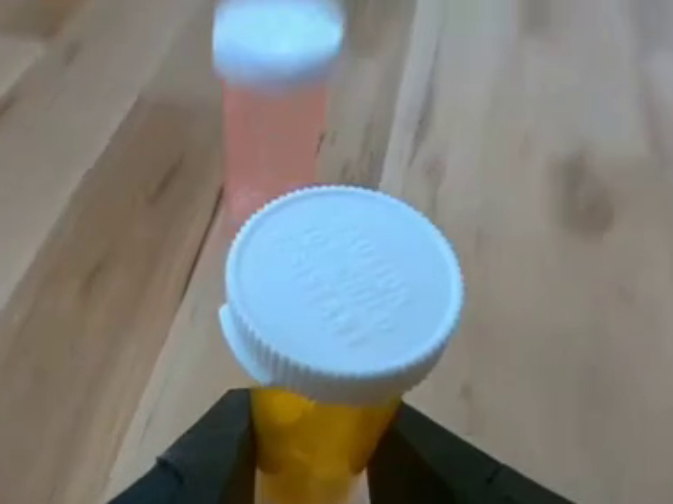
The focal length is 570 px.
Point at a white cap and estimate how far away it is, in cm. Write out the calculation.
Pixel: (343, 278)
Edge pixels: (226, 261), (454, 327)
Apparent span = √((454 − 226)² + (327 − 261)²) = 237 px
Physical span ≈ 2.6 cm
Depth = focal length × physical span / apparent span = 570 × 2.6 / 237 = 6.3 cm
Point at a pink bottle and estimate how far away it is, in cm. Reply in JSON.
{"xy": [276, 36], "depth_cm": 11.4}
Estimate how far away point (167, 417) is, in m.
0.13
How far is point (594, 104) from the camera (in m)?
0.21
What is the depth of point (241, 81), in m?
0.11
